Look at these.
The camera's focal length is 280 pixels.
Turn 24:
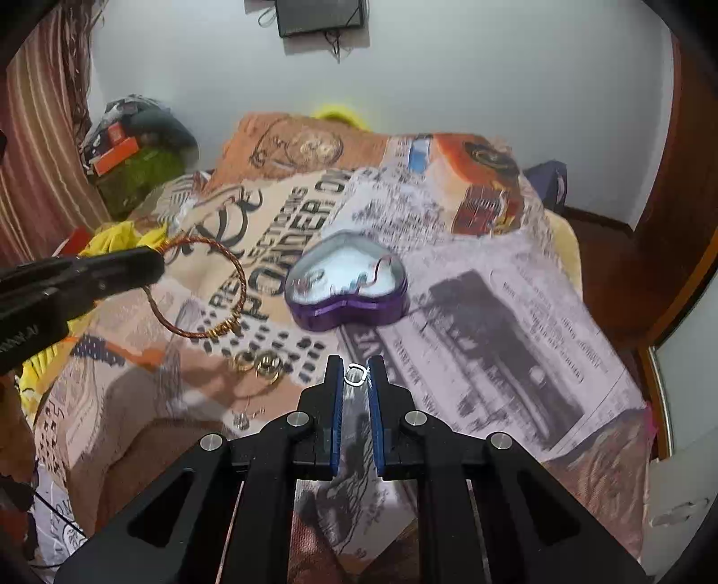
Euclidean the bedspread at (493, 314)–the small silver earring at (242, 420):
21.2 centimetres
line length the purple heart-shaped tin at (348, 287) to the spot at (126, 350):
20.4 centimetres
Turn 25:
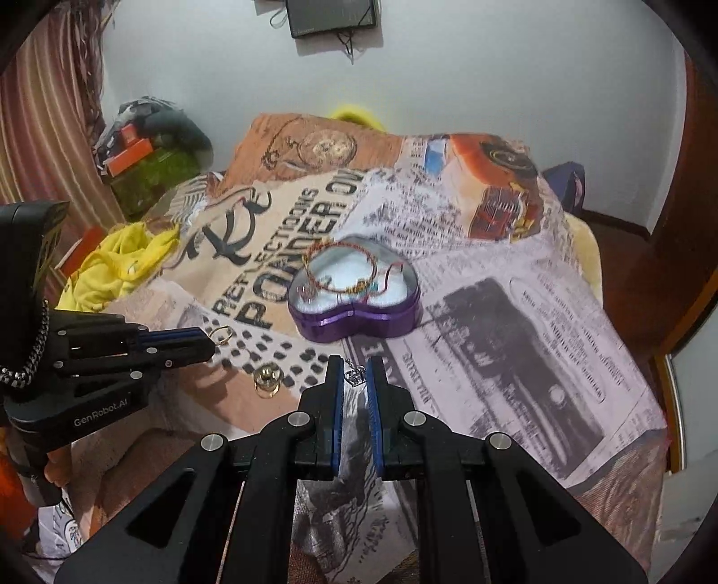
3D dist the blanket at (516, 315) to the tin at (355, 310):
13.0 centimetres
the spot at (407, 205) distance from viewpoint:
32.2 centimetres
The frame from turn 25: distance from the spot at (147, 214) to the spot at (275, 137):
80.6 centimetres
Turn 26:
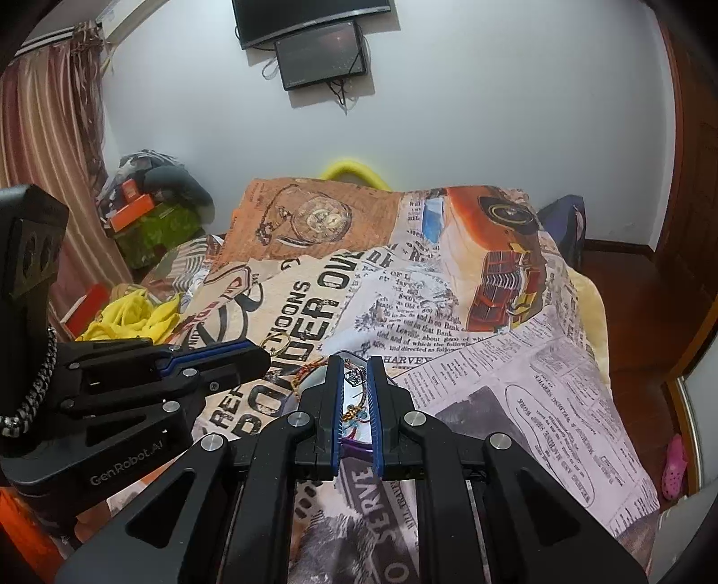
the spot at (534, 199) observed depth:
116.4 centimetres
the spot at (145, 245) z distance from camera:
126.4 centimetres
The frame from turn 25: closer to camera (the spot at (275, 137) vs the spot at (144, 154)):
the spot at (275, 137)
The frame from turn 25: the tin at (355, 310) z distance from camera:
19.6 centimetres
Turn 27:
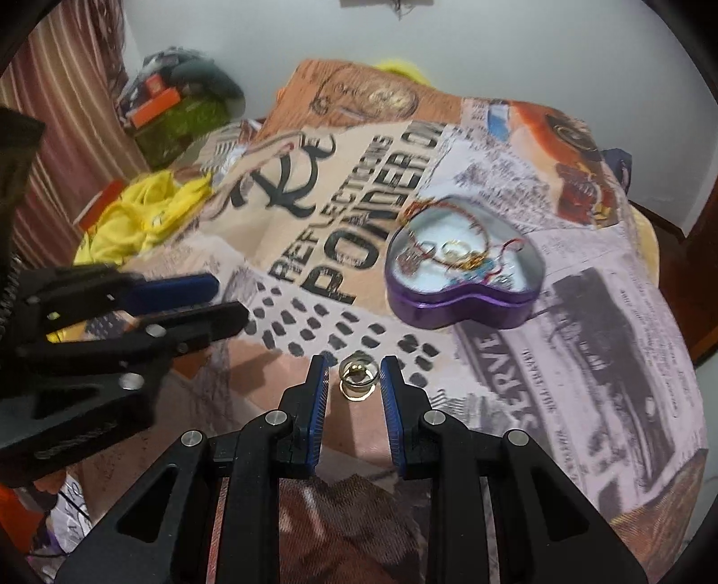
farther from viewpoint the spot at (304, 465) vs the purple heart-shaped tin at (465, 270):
the purple heart-shaped tin at (465, 270)
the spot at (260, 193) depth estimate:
24.5 centimetres
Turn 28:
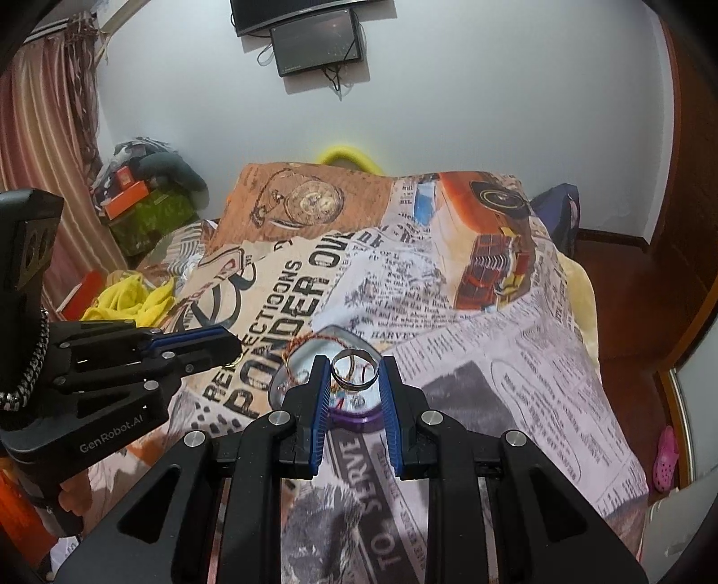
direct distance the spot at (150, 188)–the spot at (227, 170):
48.4 centimetres
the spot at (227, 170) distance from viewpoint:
141.6 centimetres
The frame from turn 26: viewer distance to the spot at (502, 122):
96.7 centimetres
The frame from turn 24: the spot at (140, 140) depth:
101.0 centimetres
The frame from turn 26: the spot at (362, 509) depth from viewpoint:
15.2 centimetres
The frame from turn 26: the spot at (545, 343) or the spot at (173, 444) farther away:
the spot at (545, 343)
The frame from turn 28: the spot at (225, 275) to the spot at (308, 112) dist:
111.4 centimetres
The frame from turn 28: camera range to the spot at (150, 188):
118.3 centimetres
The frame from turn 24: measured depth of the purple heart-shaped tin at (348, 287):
22.8 centimetres
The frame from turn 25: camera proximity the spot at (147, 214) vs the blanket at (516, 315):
the blanket at (516, 315)
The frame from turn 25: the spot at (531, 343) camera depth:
17.2 centimetres
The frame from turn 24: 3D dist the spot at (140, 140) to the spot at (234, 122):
56.8 centimetres
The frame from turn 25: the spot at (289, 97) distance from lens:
114.4 centimetres
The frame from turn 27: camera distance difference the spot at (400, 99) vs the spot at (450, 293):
29.4 centimetres
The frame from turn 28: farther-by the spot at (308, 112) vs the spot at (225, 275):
68.8 centimetres
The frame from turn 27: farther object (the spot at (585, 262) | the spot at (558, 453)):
the spot at (585, 262)
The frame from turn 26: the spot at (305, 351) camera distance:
28.4 centimetres
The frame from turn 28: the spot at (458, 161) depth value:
118.3 centimetres
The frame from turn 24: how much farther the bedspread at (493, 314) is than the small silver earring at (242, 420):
3.9 centimetres
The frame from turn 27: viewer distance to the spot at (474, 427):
11.8 centimetres
